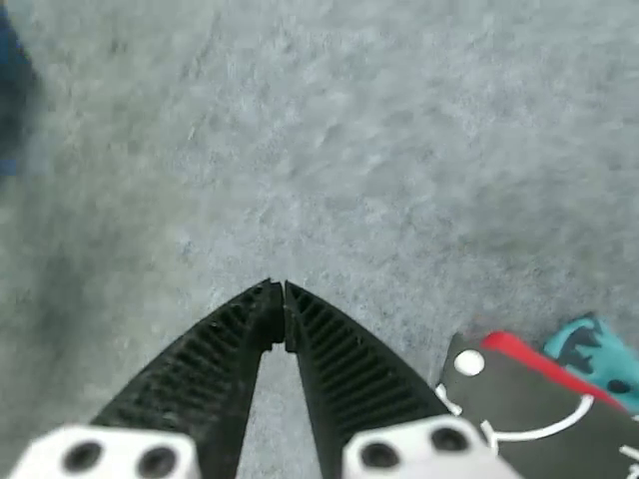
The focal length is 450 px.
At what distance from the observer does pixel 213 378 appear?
93 mm

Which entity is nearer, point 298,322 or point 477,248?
point 298,322

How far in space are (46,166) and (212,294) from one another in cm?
11.8

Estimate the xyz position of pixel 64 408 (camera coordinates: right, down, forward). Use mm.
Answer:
(-133, 94, 243)

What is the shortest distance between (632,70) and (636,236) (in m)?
0.090

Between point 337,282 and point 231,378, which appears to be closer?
point 231,378

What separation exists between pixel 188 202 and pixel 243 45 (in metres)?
0.091

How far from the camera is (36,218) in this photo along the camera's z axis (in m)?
0.251

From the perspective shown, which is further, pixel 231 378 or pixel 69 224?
pixel 69 224

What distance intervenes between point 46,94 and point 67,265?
0.097m

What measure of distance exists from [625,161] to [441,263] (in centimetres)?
11.2

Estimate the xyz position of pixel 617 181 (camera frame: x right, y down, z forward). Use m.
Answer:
(0.161, -0.028, 0.241)

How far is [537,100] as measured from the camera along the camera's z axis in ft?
0.796

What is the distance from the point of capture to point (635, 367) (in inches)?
8.68

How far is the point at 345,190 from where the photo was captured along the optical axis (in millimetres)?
244

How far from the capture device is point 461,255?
242 millimetres

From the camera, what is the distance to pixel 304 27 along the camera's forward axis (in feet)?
0.813

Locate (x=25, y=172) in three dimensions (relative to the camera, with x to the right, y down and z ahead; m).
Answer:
(-0.160, -0.034, 0.253)

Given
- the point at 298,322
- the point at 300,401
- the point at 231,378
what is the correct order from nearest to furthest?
the point at 231,378
the point at 298,322
the point at 300,401

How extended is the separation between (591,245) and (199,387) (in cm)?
22.7

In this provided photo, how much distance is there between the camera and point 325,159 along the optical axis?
24.5 centimetres

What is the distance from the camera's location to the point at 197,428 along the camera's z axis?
80 millimetres

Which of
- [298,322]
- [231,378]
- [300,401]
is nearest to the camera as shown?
[231,378]
